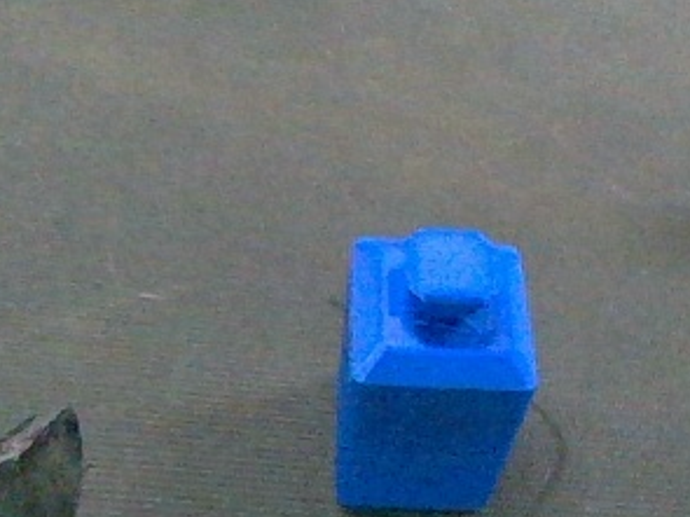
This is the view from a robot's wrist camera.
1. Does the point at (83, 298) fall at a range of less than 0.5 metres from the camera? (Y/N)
Y
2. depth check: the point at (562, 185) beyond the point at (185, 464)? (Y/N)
Y
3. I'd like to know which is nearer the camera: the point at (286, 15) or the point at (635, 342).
Comparing the point at (286, 15) with the point at (635, 342), the nearer to the camera is the point at (635, 342).
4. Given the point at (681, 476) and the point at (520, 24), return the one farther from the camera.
Ranking the point at (681, 476) and the point at (520, 24) by depth, the farther comes out as the point at (520, 24).
